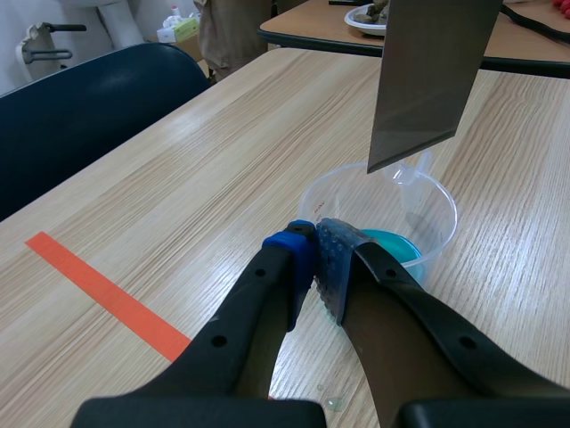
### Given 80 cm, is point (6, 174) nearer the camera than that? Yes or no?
Yes.

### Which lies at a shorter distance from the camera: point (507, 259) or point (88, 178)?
Point (507, 259).

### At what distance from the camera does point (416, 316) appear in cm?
Around 6.9 cm.

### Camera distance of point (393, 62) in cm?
Around 10.2 cm.

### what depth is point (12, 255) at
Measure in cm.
Around 35.3 cm.

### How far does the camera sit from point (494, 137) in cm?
Around 38.4 cm.

